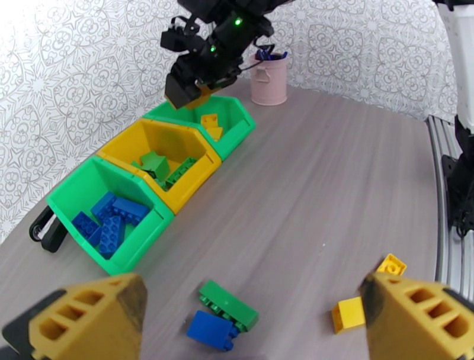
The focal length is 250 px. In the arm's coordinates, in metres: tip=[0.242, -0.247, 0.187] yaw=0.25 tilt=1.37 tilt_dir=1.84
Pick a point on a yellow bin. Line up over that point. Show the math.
Yellow bin: pixel (128, 138)
Going straight down, the gripper lands at: (261, 352)
Error right in the image ≈ -0.225 m
Error up in the image ≈ 0.314 m
Image right, in the arm's axes = (cos(yaw), sin(yaw)) = (cos(0.25), sin(0.25)) = (0.969, 0.247)
Image up, in the arm's axes = (-sin(yaw), cos(yaw)) = (-0.247, 0.969)
Move = error right · image right + error up · image up = -0.225 · (0.969, 0.247) + 0.314 · (-0.247, 0.969) = (-0.296, 0.249) m
New position = tip + move = (0.242, -0.247) + (-0.296, 0.249) = (-0.054, 0.002) m
Distance to move = √((-0.296)² + 0.249²) = 0.387 m
Lined up to begin with (within 0.02 m)? 0.387 ≥ 0.02, so no
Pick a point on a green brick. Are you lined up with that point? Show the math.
Green brick: pixel (229, 305)
Going straight down, the gripper lands at: (261, 352)
Error right in the image ≈ -0.031 m
Error up in the image ≈ 0.048 m
Image right, in the arm's axes = (cos(yaw), sin(yaw)) = (cos(0.25), sin(0.25)) = (0.969, 0.247)
Image up, in the arm's axes = (-sin(yaw), cos(yaw)) = (-0.247, 0.969)
Move = error right · image right + error up · image up = -0.031 · (0.969, 0.247) + 0.048 · (-0.247, 0.969) = (-0.042, 0.039) m
New position = tip + move = (0.242, -0.247) + (-0.042, 0.039) = (0.200, -0.208) m
Distance to move = √((-0.042)² + 0.039²) = 0.057 m
Lined up (within 0.02 m)? 0.057 ≥ 0.02, so no
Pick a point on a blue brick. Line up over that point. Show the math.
Blue brick: pixel (209, 330)
Going straight down, the gripper lands at: (261, 352)
Error right in the image ≈ -0.050 m
Error up in the image ≈ 0.019 m
Image right, in the arm's axes = (cos(yaw), sin(yaw)) = (cos(0.25), sin(0.25)) = (0.969, 0.247)
Image up, in the arm's axes = (-sin(yaw), cos(yaw)) = (-0.247, 0.969)
Move = error right · image right + error up · image up = -0.050 · (0.969, 0.247) + 0.019 · (-0.247, 0.969) = (-0.053, 0.006) m
New position = tip + move = (0.242, -0.247) + (-0.053, 0.006) = (0.189, -0.241) m
Distance to move = √((-0.053)² + 0.006²) = 0.053 m
Lined up to begin with (within 0.02 m)? 0.053 ≥ 0.02, so no
